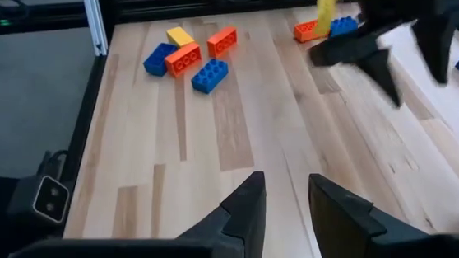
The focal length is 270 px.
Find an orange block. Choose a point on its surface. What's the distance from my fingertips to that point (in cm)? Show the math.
Where the fingertips would meet: pixel (289, 183), depth ≈ 10.9 cm
Orange block: pixel (223, 40), depth ≈ 50.0 cm
Ahead = object depth − fingertip depth = 50.0 − 10.9 = 39.1 cm
Right of the fingertips ≈ -8.5 cm
Down from the fingertips ≈ -20.0 cm
Total distance = √(ahead² + right² + down²) = √(39.1² + (-8.5)² + (-20.0)²) = 44.7 cm
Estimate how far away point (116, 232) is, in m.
0.307
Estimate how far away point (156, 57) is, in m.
0.469
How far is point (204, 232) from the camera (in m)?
0.061
